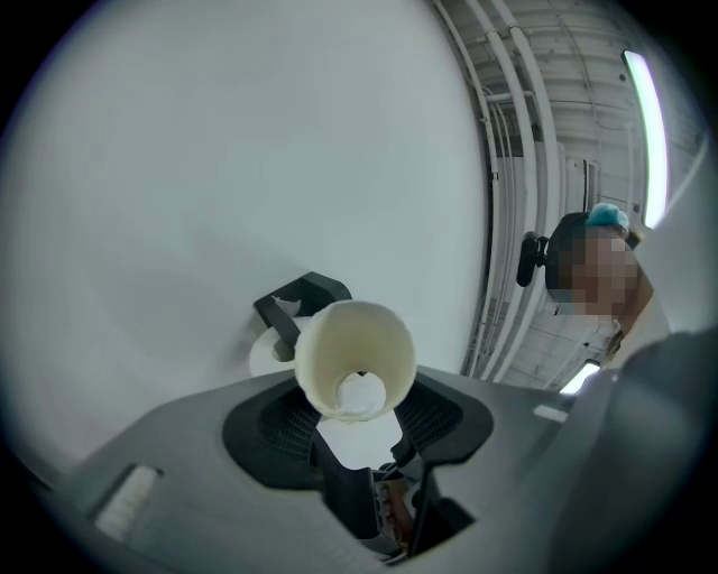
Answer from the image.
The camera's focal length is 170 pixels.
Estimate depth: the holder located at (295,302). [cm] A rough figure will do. Around 26 cm
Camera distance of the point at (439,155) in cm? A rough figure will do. Around 49 cm
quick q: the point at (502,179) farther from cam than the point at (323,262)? Yes
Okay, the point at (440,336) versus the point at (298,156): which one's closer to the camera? The point at (298,156)
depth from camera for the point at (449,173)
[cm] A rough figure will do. Around 56 cm
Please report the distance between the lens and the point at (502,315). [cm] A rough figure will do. Around 148 cm
